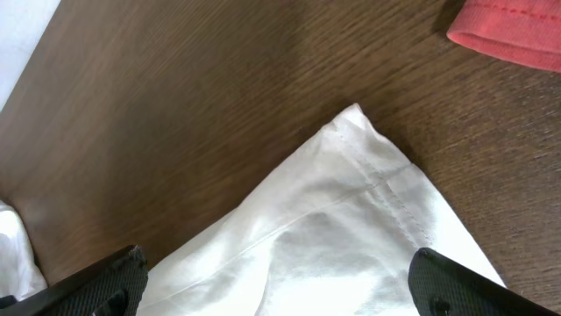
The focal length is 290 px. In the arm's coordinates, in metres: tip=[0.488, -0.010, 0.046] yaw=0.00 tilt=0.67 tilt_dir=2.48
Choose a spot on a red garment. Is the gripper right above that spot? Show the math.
Red garment: pixel (509, 29)
Going straight down, the gripper lands at: (333, 225)
Gap right in the image ≈ 0.063 m
Gap up in the image ≈ 0.078 m
Image right, in the arm's axes = (cos(yaw), sin(yaw)) = (cos(0.00), sin(0.00)) = (1.000, 0.000)
Image up, in the arm's axes = (-sin(yaw), cos(yaw)) = (0.000, 1.000)
Move = gap right · image right + gap up · image up = 0.063 · (1.000, 0.000) + 0.078 · (0.000, 1.000) = (0.063, 0.078) m
Target = tip + move = (0.488, -0.010) + (0.063, 0.078) = (0.551, 0.068) m
Length of the move = √(0.063² + 0.078²) = 0.100 m
Lined up (within 0.02 m)? 0.100 ≥ 0.02, so no
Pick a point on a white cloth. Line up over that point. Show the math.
White cloth: pixel (307, 253)
Going straight down, the gripper lands at: (333, 225)
Gap right in the image ≈ -0.014 m
Gap up in the image ≈ -0.016 m
Image right, in the arm's axes = (cos(yaw), sin(yaw)) = (cos(0.00), sin(0.00)) = (1.000, 0.000)
Image up, in the arm's axes = (-sin(yaw), cos(yaw)) = (0.000, 1.000)
Move = gap right · image right + gap up · image up = -0.014 · (1.000, 0.000) + (-0.016) · (0.000, 1.000) = (-0.014, -0.016) m
Target = tip + move = (0.488, -0.010) + (-0.014, -0.016) = (0.474, -0.026) m
Length of the move = √((-0.014)² + (-0.016)²) = 0.021 m
Already lined up (within 0.02 m)? 0.021 ≥ 0.02, so no
